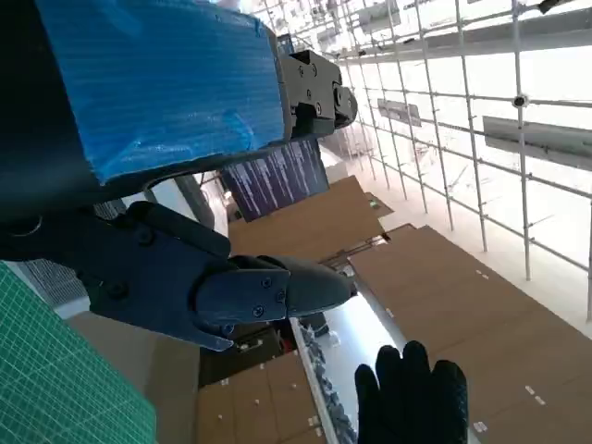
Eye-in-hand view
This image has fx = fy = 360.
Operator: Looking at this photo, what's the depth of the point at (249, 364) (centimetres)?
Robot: 275 cm
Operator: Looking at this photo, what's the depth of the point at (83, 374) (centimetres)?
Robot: 42 cm
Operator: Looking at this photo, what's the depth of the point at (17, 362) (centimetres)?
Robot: 33 cm
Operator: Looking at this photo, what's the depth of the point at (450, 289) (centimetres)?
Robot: 267 cm
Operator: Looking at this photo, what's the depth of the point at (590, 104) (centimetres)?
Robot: 213 cm
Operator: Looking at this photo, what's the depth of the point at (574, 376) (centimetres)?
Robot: 183 cm
